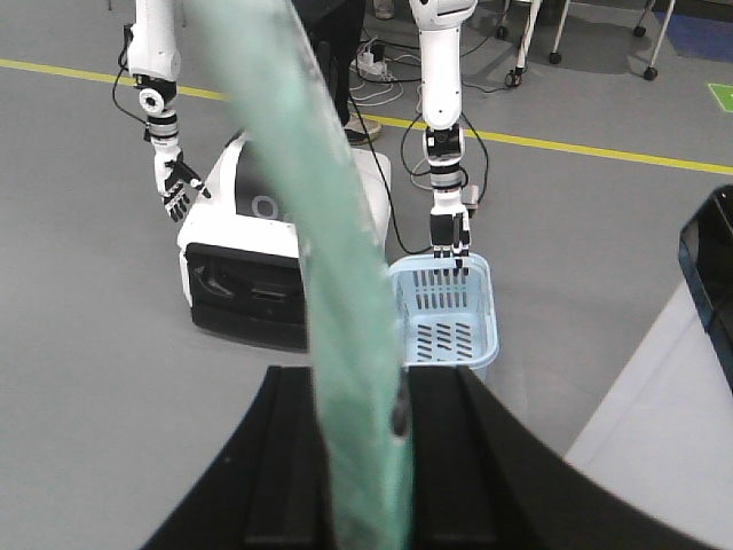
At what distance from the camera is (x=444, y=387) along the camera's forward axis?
10.7 cm

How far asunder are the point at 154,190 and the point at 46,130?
1.726 feet

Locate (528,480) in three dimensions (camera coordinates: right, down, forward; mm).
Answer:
(22, 30, 77)

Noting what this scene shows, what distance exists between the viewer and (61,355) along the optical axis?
133.9 centimetres

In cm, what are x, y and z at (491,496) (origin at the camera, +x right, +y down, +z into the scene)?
(1.8, 3.4, 8.2)

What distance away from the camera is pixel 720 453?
47.9 cm

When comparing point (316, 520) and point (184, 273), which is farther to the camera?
point (184, 273)

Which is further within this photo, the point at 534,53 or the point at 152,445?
the point at 534,53

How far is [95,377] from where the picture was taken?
1.306m

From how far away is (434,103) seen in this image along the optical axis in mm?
1041

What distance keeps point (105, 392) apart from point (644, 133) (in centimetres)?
221.0

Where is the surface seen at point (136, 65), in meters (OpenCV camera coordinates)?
(-0.461, -0.391, 1.142)

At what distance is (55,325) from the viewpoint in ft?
4.590

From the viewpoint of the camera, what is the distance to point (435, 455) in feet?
0.297

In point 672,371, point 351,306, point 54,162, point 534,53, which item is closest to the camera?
point 351,306

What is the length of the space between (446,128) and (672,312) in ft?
1.953

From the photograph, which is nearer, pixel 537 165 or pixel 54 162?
pixel 54 162

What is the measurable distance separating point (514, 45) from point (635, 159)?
41.54 inches

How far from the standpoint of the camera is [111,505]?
1.103 metres

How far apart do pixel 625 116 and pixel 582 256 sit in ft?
3.376

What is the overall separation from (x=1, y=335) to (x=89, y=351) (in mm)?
220

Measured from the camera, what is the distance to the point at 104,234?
1.649m

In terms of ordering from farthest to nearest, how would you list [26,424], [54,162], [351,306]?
[54,162] > [26,424] > [351,306]
